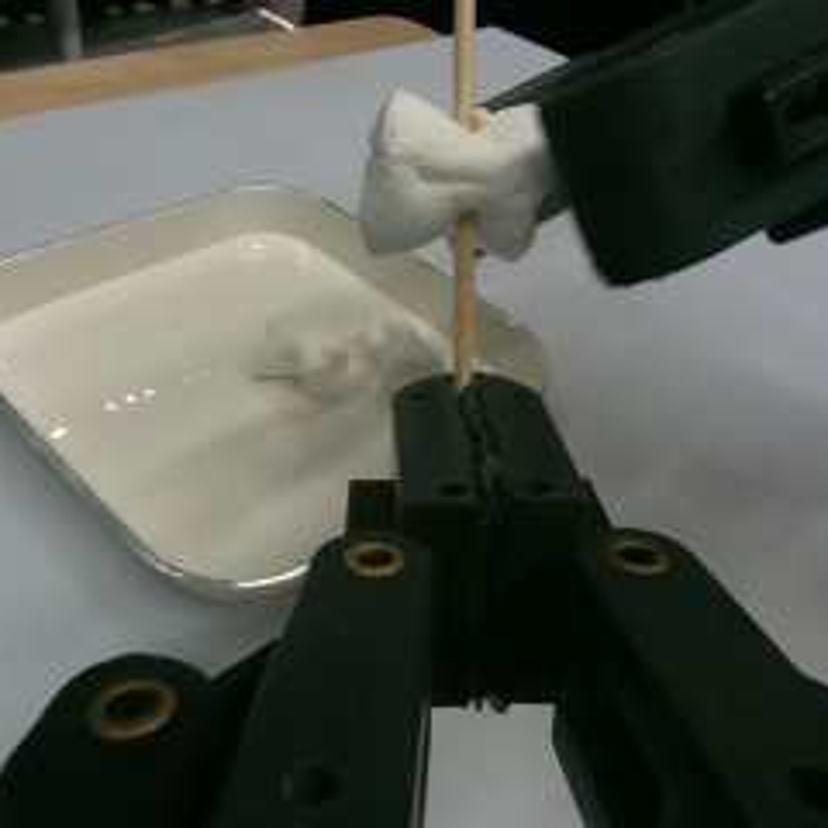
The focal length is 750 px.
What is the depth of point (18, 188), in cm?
30.0
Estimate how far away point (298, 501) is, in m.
0.210
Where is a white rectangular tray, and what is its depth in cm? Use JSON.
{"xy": [101, 326], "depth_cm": 24.8}
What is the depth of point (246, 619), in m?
0.183
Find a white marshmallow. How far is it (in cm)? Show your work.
Position in the image: (443, 170)
Edge pixels: (367, 171), (545, 190)
Apparent size = sqrt((545 - 367)**2 + (190 - 171)**2) = 179 px
True size ~ 3.0 cm
Distance = focal length * true size / apparent size = 750 * 3.0 / 179 = 12.6 cm
